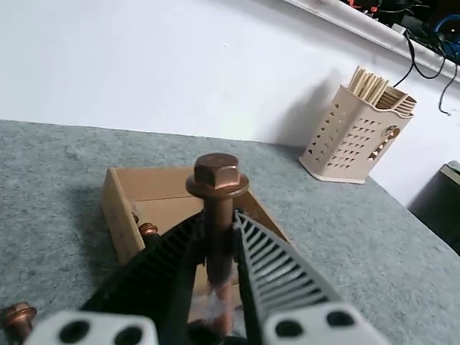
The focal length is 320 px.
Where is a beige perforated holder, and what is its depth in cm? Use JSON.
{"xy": [357, 137], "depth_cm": 59.5}
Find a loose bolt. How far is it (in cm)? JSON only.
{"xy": [18, 316], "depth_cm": 21.9}
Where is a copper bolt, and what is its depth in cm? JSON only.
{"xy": [217, 179], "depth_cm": 10.7}
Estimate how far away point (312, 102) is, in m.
0.65
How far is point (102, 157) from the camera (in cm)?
42.0
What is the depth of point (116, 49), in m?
0.42
